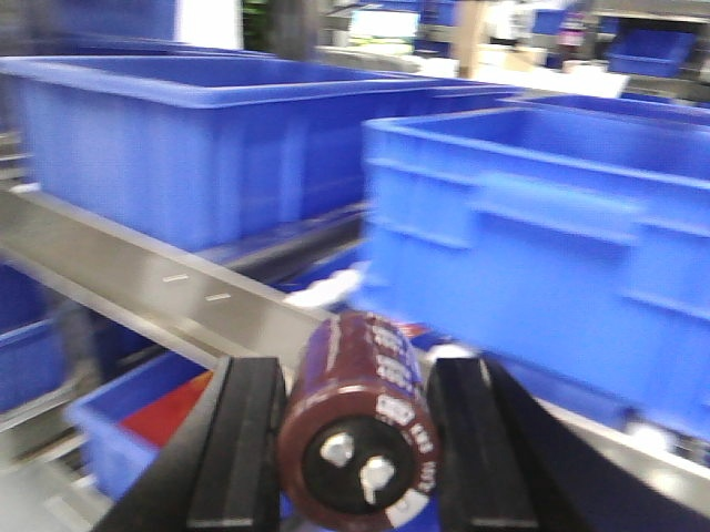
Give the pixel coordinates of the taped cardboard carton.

I don't see a taped cardboard carton.

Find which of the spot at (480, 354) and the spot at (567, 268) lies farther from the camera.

I'd go with the spot at (480, 354).

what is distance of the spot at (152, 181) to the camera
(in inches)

Approximately 21.1 inches.

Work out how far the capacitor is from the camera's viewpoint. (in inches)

Looks like 4.1 inches.

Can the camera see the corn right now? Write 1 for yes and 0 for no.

0

